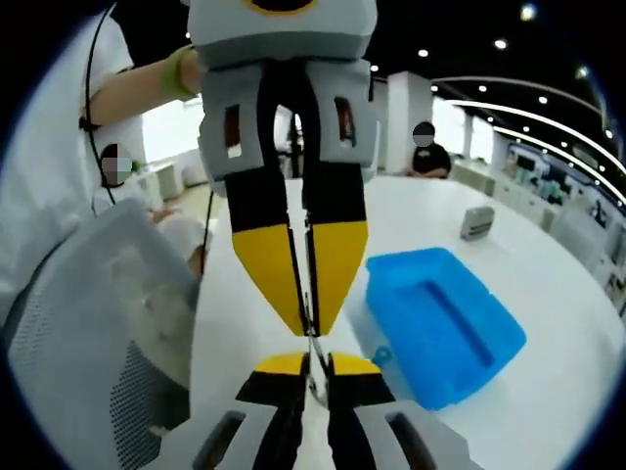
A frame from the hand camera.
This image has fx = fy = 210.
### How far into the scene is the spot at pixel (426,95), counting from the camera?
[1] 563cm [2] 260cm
2

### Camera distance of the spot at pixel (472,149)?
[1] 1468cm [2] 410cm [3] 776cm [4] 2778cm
2

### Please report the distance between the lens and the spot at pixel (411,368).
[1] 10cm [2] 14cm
2

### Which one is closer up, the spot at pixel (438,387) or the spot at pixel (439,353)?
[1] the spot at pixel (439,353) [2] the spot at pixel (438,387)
2

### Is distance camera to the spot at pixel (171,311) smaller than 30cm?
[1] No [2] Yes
2

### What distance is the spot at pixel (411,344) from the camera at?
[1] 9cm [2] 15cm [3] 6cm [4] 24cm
2

